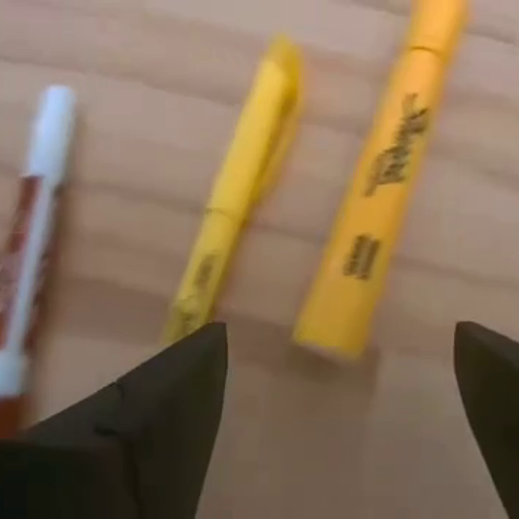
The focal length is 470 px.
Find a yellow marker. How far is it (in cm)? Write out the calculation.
Location: (335, 317)
Edges: (358, 165), (412, 183)
Apparent span = sqrt((412 - 358)^2 + (183 - 165)^2) = 57 px
True span ≈ 1.6 cm
Depth = focal length * true span / apparent span = 470 * 1.6 / 57 = 13.2 cm
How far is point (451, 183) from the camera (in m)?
0.15
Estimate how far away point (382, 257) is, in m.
0.13
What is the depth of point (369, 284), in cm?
12.4
